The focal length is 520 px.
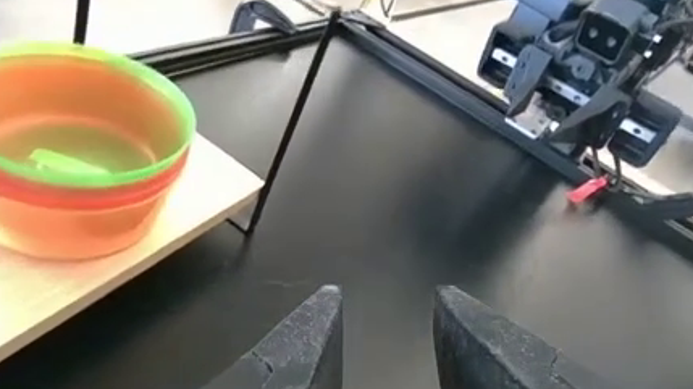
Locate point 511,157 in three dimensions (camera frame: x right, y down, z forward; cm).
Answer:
(21.4, -4.8, 68.3)

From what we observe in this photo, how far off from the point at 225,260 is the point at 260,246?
0.109 ft

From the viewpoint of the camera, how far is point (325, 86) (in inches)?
25.62

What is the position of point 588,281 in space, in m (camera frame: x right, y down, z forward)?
(0.244, 0.088, 0.523)

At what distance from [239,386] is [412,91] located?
69.6 cm

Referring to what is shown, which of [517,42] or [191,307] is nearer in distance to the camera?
[191,307]

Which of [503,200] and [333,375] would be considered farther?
[503,200]

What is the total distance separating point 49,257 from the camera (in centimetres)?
26.7

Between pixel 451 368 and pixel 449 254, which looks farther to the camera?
pixel 449 254

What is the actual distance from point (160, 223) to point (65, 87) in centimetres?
9.6

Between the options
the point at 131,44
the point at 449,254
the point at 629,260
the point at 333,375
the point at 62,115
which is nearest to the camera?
the point at 333,375

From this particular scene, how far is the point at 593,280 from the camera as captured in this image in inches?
20.84

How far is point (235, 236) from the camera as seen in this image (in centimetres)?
40.2

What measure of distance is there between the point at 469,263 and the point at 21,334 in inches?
13.94

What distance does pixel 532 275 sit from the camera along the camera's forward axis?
49.6cm

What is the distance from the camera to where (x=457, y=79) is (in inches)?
31.08

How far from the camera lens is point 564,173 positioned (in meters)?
0.703

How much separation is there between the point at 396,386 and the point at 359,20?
0.625m

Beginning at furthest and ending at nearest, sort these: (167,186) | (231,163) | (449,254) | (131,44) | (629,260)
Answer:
(131,44) > (629,260) > (449,254) > (231,163) > (167,186)

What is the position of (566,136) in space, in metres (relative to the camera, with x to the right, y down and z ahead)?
(0.196, -0.052, 0.469)

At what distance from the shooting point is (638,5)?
470 mm

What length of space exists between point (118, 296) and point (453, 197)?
0.351 meters

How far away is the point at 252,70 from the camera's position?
2.014 feet
